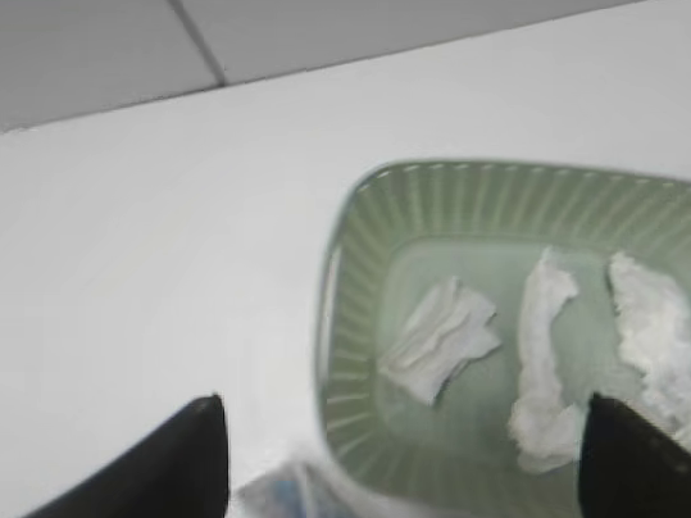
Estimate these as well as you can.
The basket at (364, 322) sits 21.8 centimeters from the gripper's fingertips.
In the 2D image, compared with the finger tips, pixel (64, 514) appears lower.
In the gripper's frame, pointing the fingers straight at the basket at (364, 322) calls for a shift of 1.8 centimeters left and 6.8 centimeters down.
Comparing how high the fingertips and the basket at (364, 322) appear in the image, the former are lower.
